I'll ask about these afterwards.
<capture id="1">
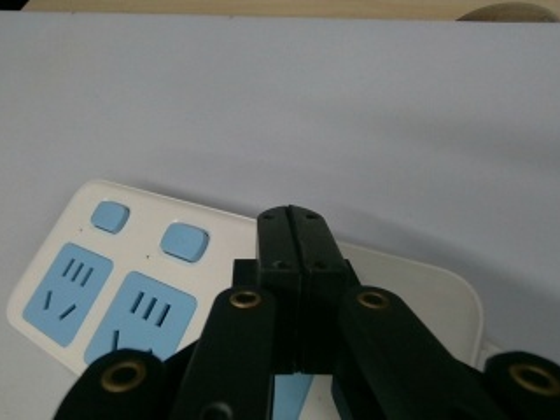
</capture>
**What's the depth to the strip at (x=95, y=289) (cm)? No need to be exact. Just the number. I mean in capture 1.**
13

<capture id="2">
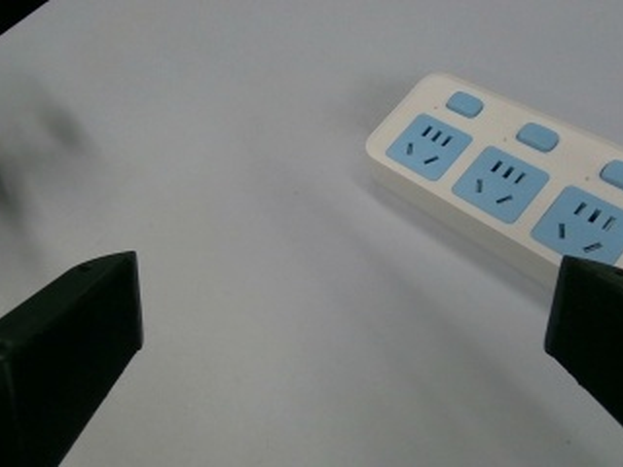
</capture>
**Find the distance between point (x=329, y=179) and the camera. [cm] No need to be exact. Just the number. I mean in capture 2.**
27

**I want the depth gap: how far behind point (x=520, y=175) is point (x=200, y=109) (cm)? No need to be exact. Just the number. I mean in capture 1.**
7

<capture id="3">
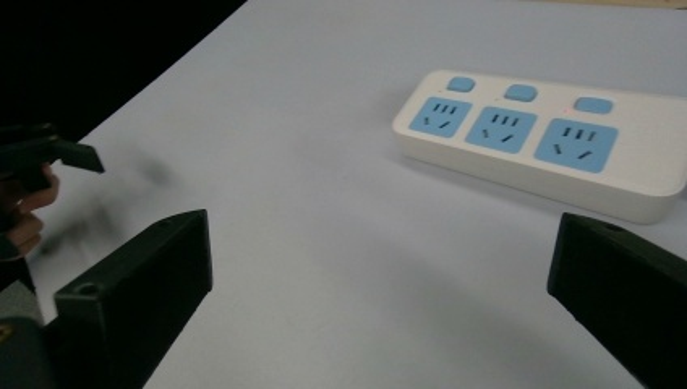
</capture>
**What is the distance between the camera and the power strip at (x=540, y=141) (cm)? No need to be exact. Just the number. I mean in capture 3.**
21

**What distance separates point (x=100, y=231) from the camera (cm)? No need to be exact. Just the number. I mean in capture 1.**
15

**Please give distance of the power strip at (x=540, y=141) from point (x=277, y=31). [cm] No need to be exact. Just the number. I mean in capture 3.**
38

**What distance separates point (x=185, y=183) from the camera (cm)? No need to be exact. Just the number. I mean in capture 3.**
36

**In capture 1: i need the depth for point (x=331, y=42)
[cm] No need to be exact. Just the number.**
20

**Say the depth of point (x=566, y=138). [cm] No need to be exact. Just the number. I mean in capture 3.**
20

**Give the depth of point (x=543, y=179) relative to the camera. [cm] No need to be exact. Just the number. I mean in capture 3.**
20

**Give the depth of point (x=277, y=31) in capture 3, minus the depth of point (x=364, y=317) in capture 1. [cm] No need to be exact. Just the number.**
40

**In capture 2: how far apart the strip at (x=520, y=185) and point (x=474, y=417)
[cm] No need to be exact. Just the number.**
11

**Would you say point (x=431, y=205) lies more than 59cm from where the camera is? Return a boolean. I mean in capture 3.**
False

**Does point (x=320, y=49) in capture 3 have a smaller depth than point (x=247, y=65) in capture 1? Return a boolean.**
False

